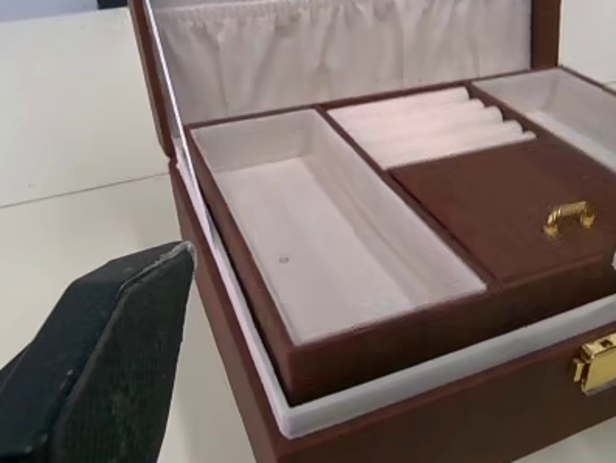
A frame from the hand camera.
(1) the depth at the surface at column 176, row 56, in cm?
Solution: 28.5 cm.
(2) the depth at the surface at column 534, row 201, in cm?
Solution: 23.3 cm.
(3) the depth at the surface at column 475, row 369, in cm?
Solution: 17.3 cm.
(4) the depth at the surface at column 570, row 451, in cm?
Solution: 20.9 cm.
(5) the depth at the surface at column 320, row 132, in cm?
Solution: 30.9 cm.
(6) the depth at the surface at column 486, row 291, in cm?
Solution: 18.4 cm.
